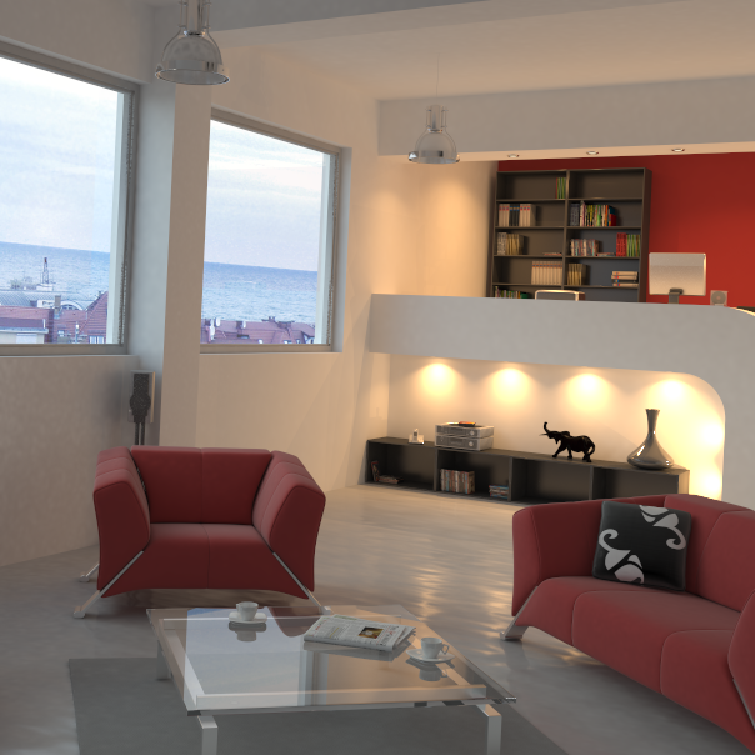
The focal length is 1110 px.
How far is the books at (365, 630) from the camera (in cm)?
427.3
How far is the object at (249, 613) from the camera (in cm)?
441.4
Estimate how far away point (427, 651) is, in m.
4.00
